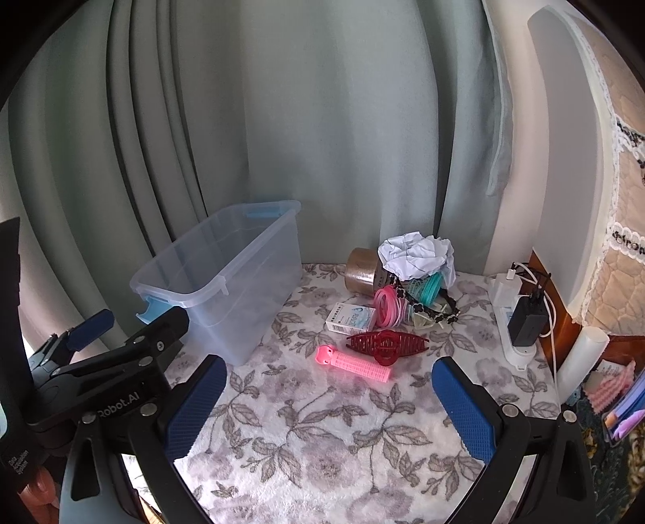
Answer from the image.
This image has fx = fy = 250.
Q: If the camera pans right, will the power strip drift toward the middle of the frame?
A) no
B) yes
A: B)
Q: If I put my fingers on the right side of the power strip, from the camera's view, are they between the power strip and the brown tape roll?
A) no
B) yes
A: A)
Q: Sweeping your gaze up the frame from its lower edge, which would you notice first, the brown tape roll or the power strip?
A) the brown tape roll
B) the power strip
A: B)
